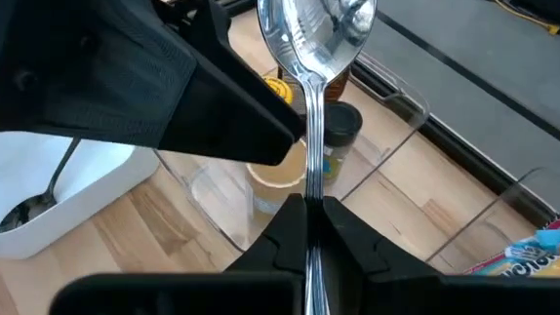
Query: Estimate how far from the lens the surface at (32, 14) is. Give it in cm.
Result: ~7.3 centimeters
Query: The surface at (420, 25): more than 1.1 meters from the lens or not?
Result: Yes
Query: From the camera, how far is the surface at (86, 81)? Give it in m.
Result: ~0.087 meters
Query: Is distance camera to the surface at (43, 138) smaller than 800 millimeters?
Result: Yes
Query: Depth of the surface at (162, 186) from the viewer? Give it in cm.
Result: ~37.6 centimeters
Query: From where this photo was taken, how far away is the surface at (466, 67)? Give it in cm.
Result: ~188.9 centimeters
